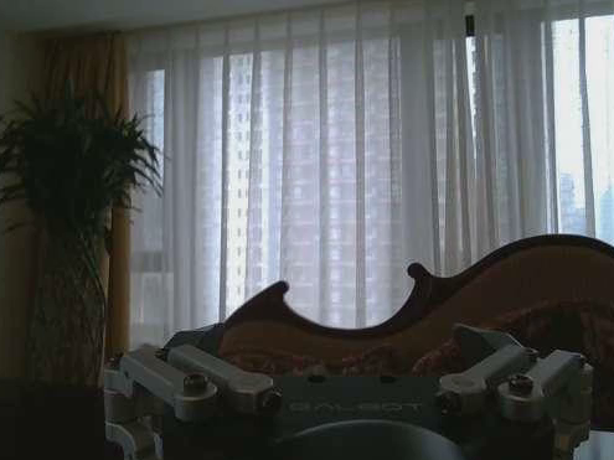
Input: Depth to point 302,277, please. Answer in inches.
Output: 102.0 inches
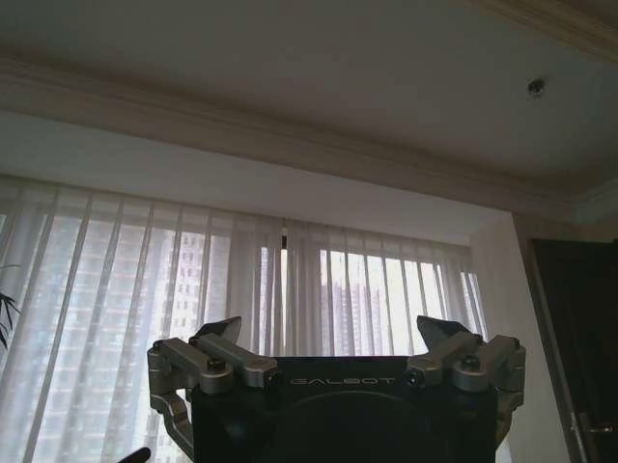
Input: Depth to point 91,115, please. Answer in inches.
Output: 68.4 inches
